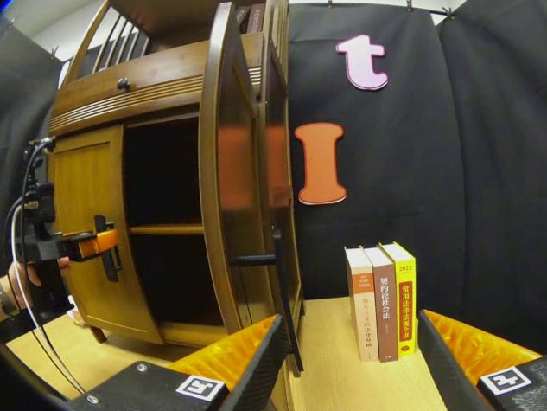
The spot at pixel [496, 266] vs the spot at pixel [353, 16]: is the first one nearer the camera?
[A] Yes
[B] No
A

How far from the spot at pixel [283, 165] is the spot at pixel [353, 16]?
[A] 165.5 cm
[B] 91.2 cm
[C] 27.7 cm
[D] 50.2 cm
B

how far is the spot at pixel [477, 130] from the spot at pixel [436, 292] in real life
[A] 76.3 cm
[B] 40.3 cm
A

